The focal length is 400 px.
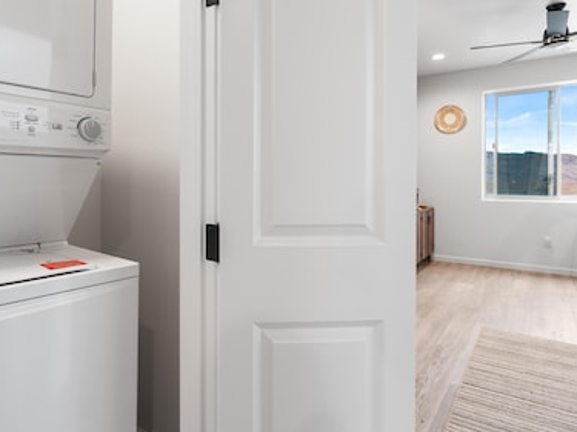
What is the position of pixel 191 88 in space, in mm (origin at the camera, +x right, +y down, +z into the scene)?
(-266, -347, 1028)

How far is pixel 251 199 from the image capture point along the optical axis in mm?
1013

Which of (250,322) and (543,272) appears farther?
(543,272)

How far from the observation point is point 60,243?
1.36 metres

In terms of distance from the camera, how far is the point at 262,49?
0.98 meters

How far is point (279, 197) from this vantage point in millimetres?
1019

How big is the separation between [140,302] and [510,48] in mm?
4832

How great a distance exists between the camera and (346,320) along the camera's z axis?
3.47 ft

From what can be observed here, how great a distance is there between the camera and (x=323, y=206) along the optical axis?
3.37ft

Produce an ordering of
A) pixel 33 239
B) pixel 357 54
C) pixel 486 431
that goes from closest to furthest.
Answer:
pixel 357 54, pixel 33 239, pixel 486 431

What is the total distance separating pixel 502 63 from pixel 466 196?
175cm

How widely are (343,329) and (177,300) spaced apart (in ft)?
2.58

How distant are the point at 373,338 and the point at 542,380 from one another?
7.00 feet

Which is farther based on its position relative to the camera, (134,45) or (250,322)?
(134,45)

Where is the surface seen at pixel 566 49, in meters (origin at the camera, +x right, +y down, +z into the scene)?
(3.04, -1.86, 4.56)

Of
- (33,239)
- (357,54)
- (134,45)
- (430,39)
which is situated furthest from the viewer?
(430,39)

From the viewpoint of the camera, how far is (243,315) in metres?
1.05

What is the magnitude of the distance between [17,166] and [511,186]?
5.88 meters

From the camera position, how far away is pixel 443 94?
18.8 feet

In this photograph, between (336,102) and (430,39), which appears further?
(430,39)

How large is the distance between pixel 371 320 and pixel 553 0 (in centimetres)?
363

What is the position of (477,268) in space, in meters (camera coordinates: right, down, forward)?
(2.44, 0.65, 5.59)

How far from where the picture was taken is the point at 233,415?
42.5 inches
